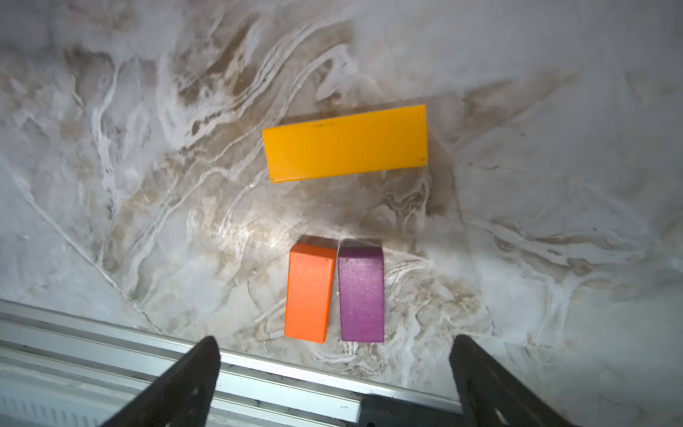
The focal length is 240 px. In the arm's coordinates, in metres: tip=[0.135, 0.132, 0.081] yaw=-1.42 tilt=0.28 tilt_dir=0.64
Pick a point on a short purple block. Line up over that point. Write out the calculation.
Short purple block: at (362, 294)
Spot straight below the gripper: (350, 275)
Gap right in the image ≈ 0.008 m
Gap up in the image ≈ -0.011 m
Image right, in the arm's axes = (cos(yaw), sin(yaw)) = (cos(-1.42), sin(-1.42)) = (0.150, -0.989)
Image up, in the arm's axes = (-sin(yaw), cos(yaw)) = (0.989, 0.150)
Move = gap right · image right + gap up · image up = 0.008 · (0.150, -0.989) + (-0.011) · (0.989, 0.150) = (-0.010, -0.010) m
New position = tip + move = (0.135, 0.132) + (-0.010, -0.010) = (0.125, 0.122) m
Distance to move = √((-0.010)² + (-0.010)²) = 0.014 m
Lined up already (within 0.02 m)? 0.014 < 0.02, so yes
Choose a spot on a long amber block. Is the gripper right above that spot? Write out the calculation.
Long amber block: at (346, 142)
Spot straight below the gripper: (350, 275)
Gap right in the image ≈ -0.004 m
Gap up in the image ≈ 0.075 m
Image right, in the arm's axes = (cos(yaw), sin(yaw)) = (cos(-1.42), sin(-1.42)) = (0.150, -0.989)
Image up, in the arm's axes = (-sin(yaw), cos(yaw)) = (0.989, 0.150)
Move = gap right · image right + gap up · image up = -0.004 · (0.150, -0.989) + 0.075 · (0.989, 0.150) = (0.074, 0.015) m
New position = tip + move = (0.135, 0.132) + (0.074, 0.015) = (0.209, 0.147) m
Distance to move = √(0.074² + 0.015²) = 0.076 m
Lined up (within 0.02 m)? 0.076 ≥ 0.02, so no
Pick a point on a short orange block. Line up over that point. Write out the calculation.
Short orange block: at (308, 292)
Spot straight below the gripper: (350, 275)
Gap right in the image ≈ -0.027 m
Gap up in the image ≈ -0.013 m
Image right, in the arm's axes = (cos(yaw), sin(yaw)) = (cos(-1.42), sin(-1.42)) = (0.150, -0.989)
Image up, in the arm's axes = (-sin(yaw), cos(yaw)) = (0.989, 0.150)
Move = gap right · image right + gap up · image up = -0.027 · (0.150, -0.989) + (-0.013) · (0.989, 0.150) = (-0.017, 0.025) m
New position = tip + move = (0.135, 0.132) + (-0.017, 0.025) = (0.118, 0.157) m
Distance to move = √((-0.017)² + 0.025²) = 0.030 m
Lined up already (within 0.02 m)? 0.030 ≥ 0.02, so no
